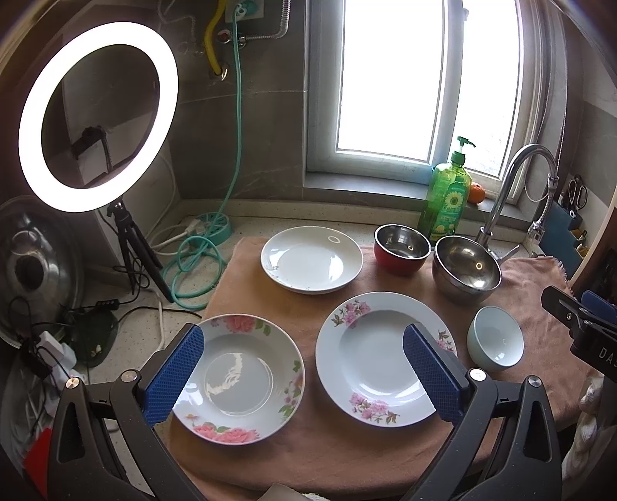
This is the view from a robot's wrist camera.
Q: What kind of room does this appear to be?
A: A kitchen
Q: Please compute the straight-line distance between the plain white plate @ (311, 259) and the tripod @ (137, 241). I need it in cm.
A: approx 32.4 cm
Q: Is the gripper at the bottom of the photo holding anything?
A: No, none of the gripper jaws are holding anything.
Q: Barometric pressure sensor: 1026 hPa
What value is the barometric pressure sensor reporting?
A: The barometric pressure sensor is reporting 1026 hPa.
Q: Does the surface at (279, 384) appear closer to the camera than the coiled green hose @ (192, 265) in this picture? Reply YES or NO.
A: YES.
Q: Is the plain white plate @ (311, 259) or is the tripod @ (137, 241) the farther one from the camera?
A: My answer is the plain white plate.
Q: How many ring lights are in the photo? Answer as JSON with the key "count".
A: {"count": 1}
